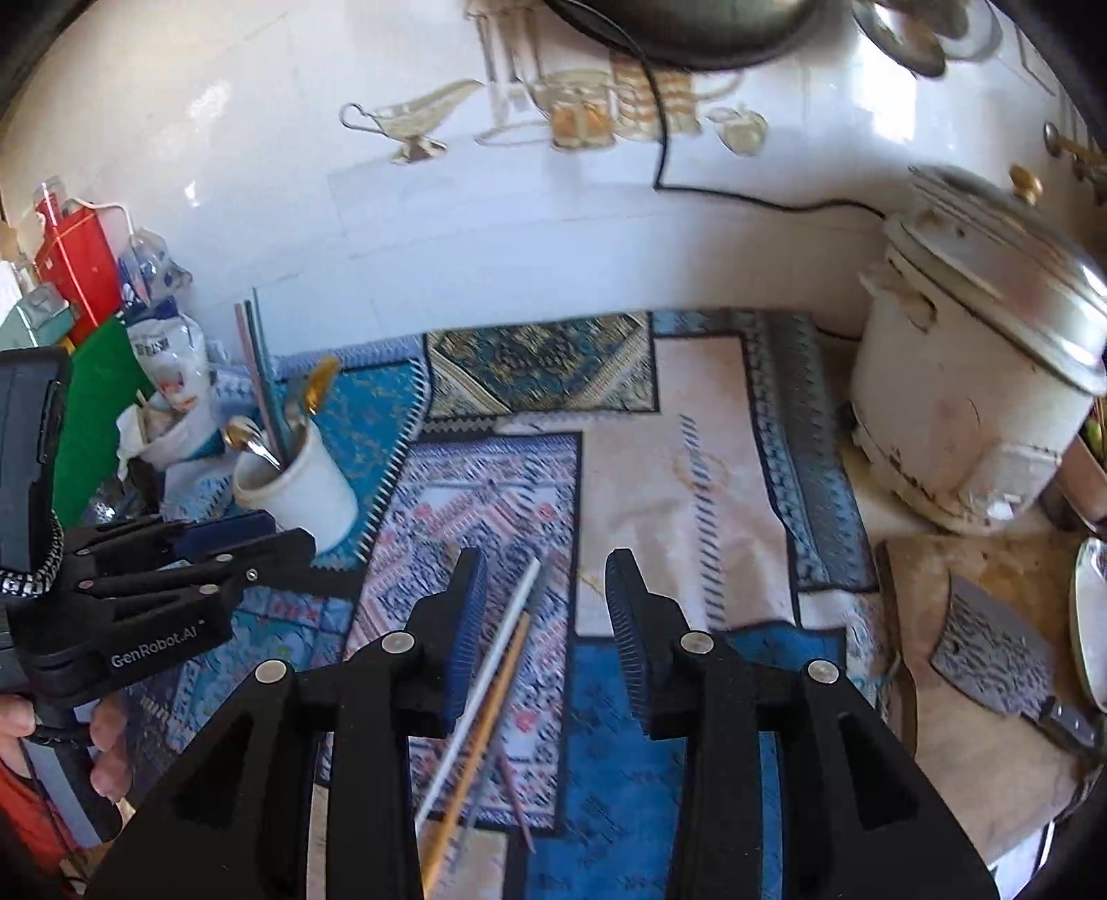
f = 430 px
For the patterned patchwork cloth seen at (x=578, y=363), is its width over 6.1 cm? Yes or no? Yes
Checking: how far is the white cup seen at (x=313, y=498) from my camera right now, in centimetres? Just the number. 30.8
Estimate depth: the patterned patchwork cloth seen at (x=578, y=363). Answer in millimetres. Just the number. 427
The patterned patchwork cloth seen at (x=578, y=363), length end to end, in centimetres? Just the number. 23.7
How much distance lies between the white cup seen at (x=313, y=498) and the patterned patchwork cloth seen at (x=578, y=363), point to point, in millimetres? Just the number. 283
